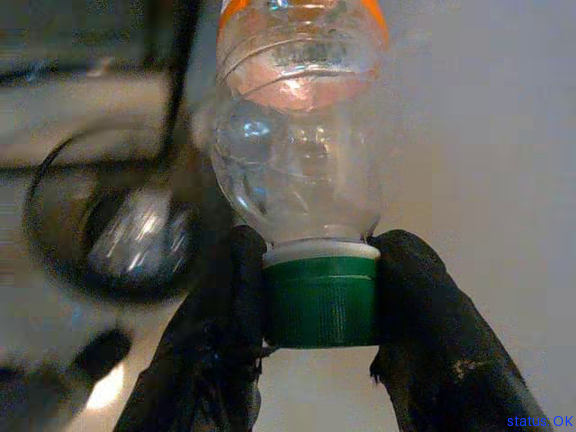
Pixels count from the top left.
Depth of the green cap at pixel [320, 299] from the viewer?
7.5 cm
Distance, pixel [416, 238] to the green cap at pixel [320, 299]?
2.9 cm
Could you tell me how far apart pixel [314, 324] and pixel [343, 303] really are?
0.7 cm
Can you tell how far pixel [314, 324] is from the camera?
7.3 cm
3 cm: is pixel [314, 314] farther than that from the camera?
yep
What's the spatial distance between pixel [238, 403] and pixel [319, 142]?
6.2 cm
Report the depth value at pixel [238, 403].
6.7 cm
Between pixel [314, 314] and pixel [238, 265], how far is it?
1.9 cm
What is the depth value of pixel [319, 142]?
9.4 cm
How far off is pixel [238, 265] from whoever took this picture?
7.8 cm
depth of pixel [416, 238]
8.6 cm
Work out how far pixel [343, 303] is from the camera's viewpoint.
7.5 cm
